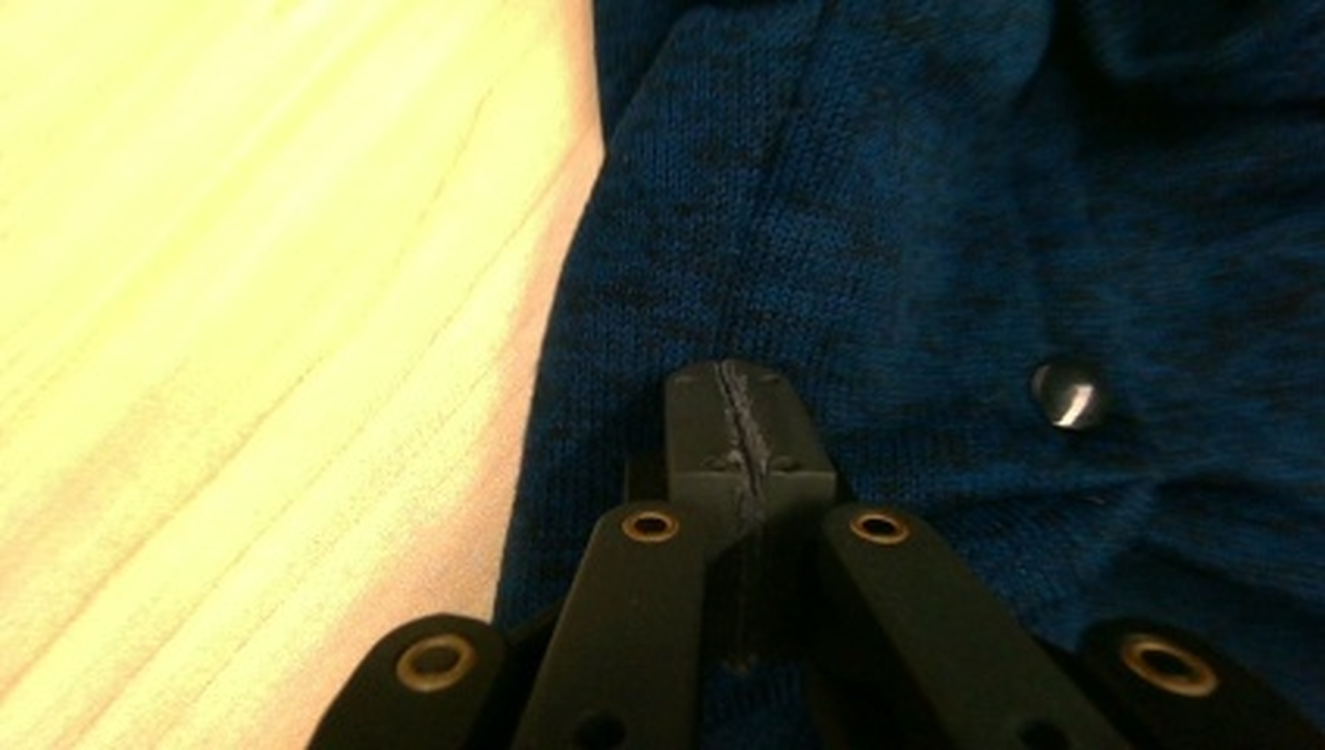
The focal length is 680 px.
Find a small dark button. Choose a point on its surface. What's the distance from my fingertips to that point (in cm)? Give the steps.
Where the fingertips would meet: at (720, 420), depth ≈ 11.4 cm
Small dark button: at (1067, 395), depth ≈ 11.7 cm
Ahead = object depth − fingertip depth = 11.7 − 11.4 = 0.3 cm
Right of the fingertips ≈ 6.1 cm
Down from the fingertips ≈ -0.4 cm
Distance = √(ahead² + right² + down²) = √(0.3² + 6.1² + (-0.4)²) = 6.1 cm
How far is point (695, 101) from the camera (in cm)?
12.3
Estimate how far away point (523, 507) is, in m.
0.105
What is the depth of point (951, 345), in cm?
12.4
